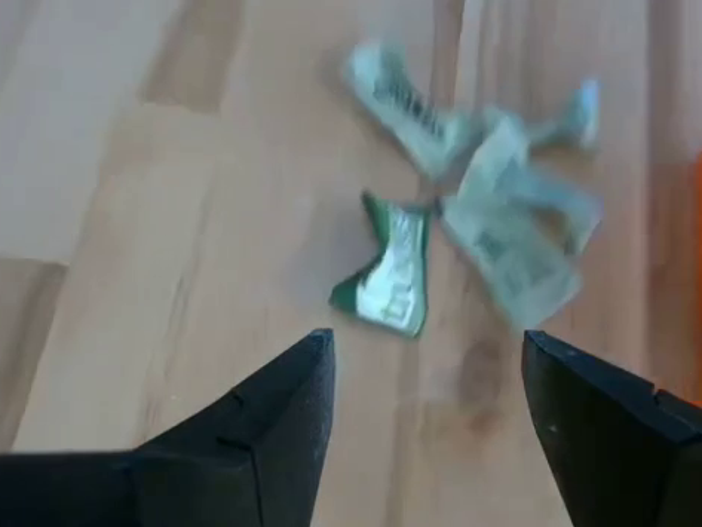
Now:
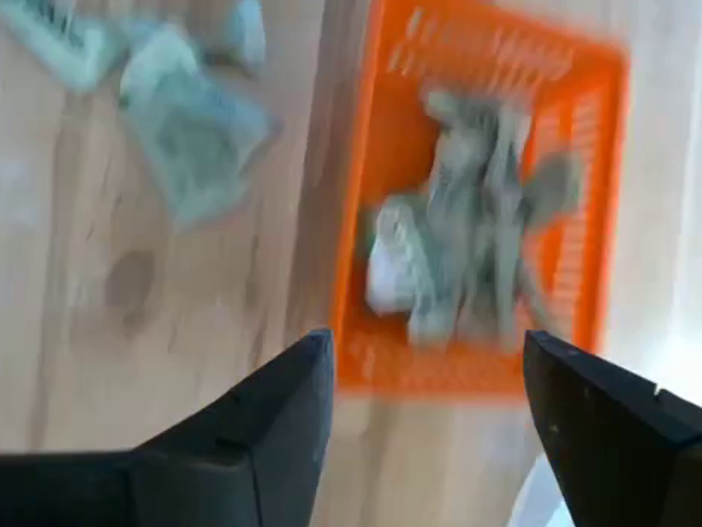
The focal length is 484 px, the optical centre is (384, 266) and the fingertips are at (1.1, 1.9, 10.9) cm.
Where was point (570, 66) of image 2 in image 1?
out of view
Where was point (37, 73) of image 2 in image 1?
[399, 162]
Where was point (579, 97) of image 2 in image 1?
out of view
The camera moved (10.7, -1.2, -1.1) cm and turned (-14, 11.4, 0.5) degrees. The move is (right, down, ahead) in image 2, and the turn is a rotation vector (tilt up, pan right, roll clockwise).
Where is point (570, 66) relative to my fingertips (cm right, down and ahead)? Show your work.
In image 1: out of view, so can't triangulate
Depth ~ 22.0 cm
Right of the camera = (x - centre x) * depth / focal length = (570 - 384) * 22.0 / 484 = 8.5 cm
Down from the camera = (y - centre y) * depth / focal length = (66 - 266) * 22.0 / 484 = -9.1 cm
Offset = (right, down, depth) - fingertips = (8.5, -9.1, 22.0) - (1.1, 1.9, 10.9) = (7.4, -11.0, 11.1) cm
Between the fingers? no
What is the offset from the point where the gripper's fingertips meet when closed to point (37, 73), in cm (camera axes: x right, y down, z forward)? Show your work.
In image 1: (399, 162)
Lens distortion: small
Corrected for the turn = (399, 162) rotated by (14, -11.4, -0.5) degrees = (297, 26)
Shift in x = 297 - 37 = 260 px
Pixels from centre = 297 - 384 = -87 px
Depth = (focal length * move right - pixels from centre * move ahead) / shift = (484 * 10.7 - (-87) * (-1.1)) / 260 = (5178.8 - 95.7) / 260 = 5083.1 / 260 = 19.6 cm
Right of the camera ~ -14.3 cm
Down from the camera ~ -7.9 cm
Offset = (right, down, depth) - fingertips = (-14.3, -7.9, 19.6) - (1.1, 1.9, 10.9) = (-15.4, -9.8, 8.7) cm
Between the fingers? no
